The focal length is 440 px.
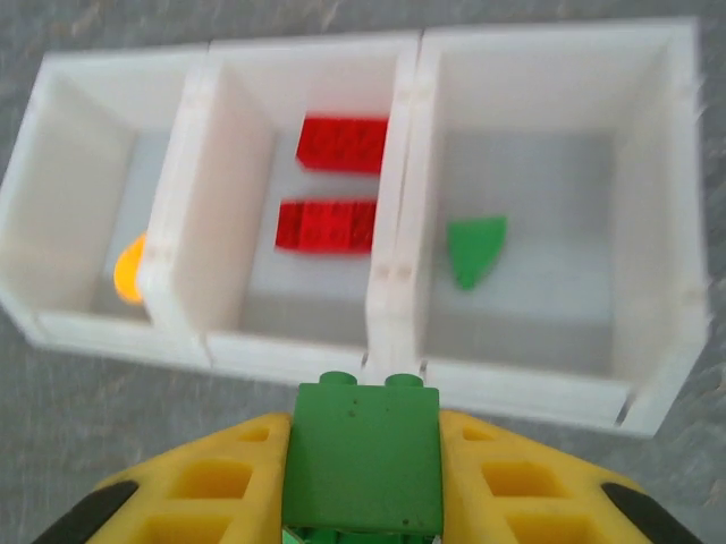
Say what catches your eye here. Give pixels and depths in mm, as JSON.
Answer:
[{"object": "green lego", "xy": [363, 459], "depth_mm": 80}]

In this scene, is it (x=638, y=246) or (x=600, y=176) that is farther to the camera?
(x=600, y=176)

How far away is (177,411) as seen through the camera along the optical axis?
287 mm

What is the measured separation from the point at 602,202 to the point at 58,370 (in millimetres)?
380

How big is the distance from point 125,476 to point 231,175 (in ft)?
0.732

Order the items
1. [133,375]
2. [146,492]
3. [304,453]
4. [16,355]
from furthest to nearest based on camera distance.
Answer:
[16,355] → [133,375] → [304,453] → [146,492]

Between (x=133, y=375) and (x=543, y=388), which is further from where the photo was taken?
(x=133, y=375)

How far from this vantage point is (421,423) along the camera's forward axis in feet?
0.275

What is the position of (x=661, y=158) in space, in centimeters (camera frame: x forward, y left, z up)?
(18.9, -12.7, 4.7)

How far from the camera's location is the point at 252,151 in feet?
0.937

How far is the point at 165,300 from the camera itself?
0.224 meters

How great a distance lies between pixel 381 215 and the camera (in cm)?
20.2

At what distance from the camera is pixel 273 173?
1.015 feet

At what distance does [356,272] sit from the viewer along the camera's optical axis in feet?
0.917

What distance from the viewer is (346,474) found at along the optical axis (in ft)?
0.258

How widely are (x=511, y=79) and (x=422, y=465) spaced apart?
210 millimetres

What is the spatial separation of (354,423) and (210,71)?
23.0cm

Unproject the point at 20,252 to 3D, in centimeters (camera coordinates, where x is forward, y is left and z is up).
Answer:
(26.7, 21.1, 1.0)
